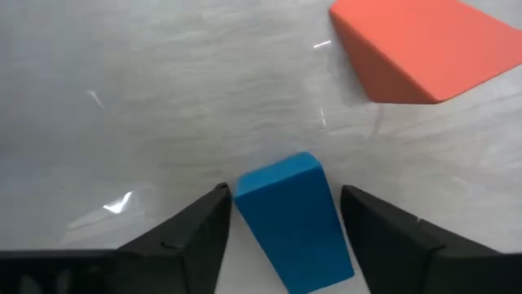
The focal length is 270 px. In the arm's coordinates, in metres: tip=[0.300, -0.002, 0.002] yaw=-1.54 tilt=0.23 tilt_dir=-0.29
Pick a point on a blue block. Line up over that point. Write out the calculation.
Blue block: at (289, 224)
Going straight down, the gripper lands at: (287, 195)
Offset right in the picture ≈ -0.002 m
Offset up in the picture ≈ -0.005 m
Picture right, in the arm's axes = (cos(yaw), sin(yaw)) = (cos(-1.54), sin(-1.54)) = (0.031, -1.000)
Picture up, in the arm's axes = (-sin(yaw), cos(yaw)) = (1.000, 0.031)
Move = offset right · picture right + offset up · picture up = -0.002 · (0.031, -1.000) + (-0.005) · (1.000, 0.031) = (-0.005, 0.002) m
Target = tip + move = (0.300, -0.002) + (-0.005, 0.002) = (0.295, 0.000) m
Length of the move = √((-0.005)² + 0.002²) = 0.005 m
Lined up to begin with (within 0.02 m)? 0.005 < 0.02, so yes
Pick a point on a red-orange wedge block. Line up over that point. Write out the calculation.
Red-orange wedge block: at (416, 45)
Going straight down, the gripper lands at: (287, 195)
Offset right in the picture ≈ 0.031 m
Offset up in the picture ≈ 0.053 m
Picture right, in the arm's axes = (cos(yaw), sin(yaw)) = (cos(-1.54), sin(-1.54)) = (0.031, -1.000)
Picture up, in the arm's axes = (-sin(yaw), cos(yaw)) = (1.000, 0.031)
Move = offset right · picture right + offset up · picture up = 0.031 · (0.031, -1.000) + 0.053 · (1.000, 0.031) = (0.054, -0.029) m
Target = tip + move = (0.300, -0.002) + (0.054, -0.029) = (0.354, -0.031) m
Length of the move = √(0.054² + (-0.029)²) = 0.061 m
Lined up to begin with (within 0.02 m)? 0.061 ≥ 0.02, so no
